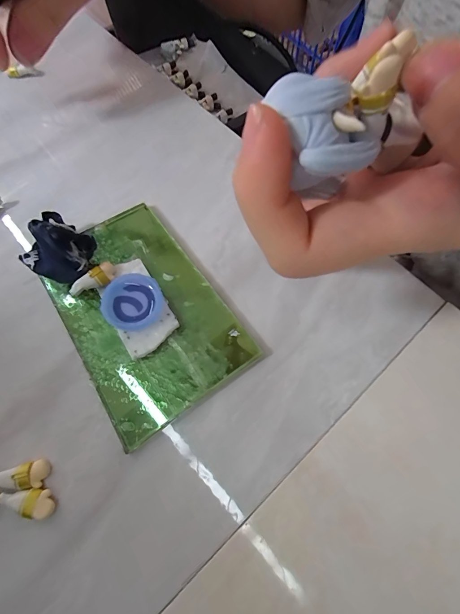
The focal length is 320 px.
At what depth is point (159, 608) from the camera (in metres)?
0.11

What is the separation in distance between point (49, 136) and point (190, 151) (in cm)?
8.6

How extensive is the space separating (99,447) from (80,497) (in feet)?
0.06

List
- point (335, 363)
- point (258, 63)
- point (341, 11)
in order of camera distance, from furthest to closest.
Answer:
point (258, 63)
point (341, 11)
point (335, 363)

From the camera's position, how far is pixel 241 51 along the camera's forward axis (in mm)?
513

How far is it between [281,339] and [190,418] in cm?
5.3

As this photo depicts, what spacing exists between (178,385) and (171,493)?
0.04 m

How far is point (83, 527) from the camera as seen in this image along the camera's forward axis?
12.1 centimetres

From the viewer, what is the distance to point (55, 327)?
15.1cm

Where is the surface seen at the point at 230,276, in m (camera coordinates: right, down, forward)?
(0.000, -0.015, 0.158)

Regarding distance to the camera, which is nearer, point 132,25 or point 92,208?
point 92,208

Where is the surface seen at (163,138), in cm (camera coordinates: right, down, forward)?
(-4.0, -10.1, 19.3)

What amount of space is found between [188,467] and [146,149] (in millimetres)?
171

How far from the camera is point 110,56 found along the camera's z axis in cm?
22.2

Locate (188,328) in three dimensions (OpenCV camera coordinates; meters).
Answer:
(-0.019, 0.010, 0.145)

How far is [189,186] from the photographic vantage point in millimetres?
180

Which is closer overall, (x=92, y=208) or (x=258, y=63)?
(x=92, y=208)

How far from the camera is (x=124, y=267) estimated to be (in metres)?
0.15

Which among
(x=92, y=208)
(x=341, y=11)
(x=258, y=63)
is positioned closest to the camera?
(x=92, y=208)

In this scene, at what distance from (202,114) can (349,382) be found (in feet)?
0.58

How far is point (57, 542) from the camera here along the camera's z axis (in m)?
0.12

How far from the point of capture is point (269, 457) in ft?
0.42
